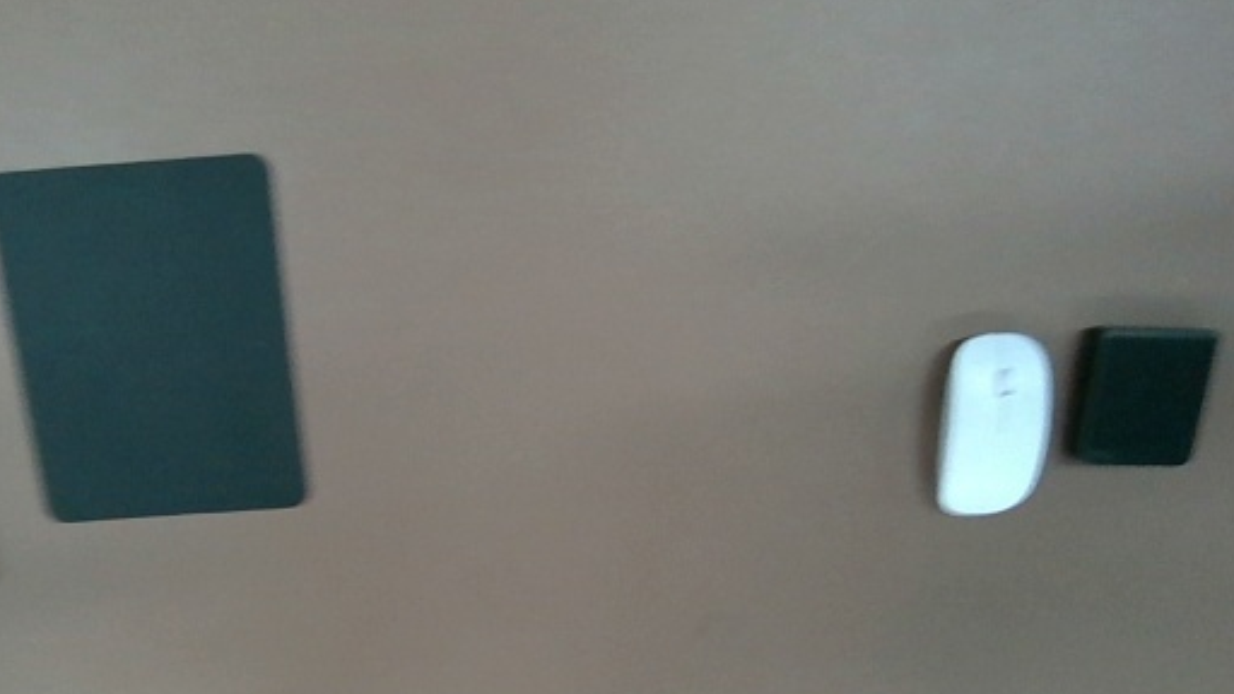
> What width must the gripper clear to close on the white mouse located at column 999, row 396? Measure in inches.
2.5 inches.
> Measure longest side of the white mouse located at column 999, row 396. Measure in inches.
4.3 inches.
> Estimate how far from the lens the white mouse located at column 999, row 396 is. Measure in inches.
21.5 inches.
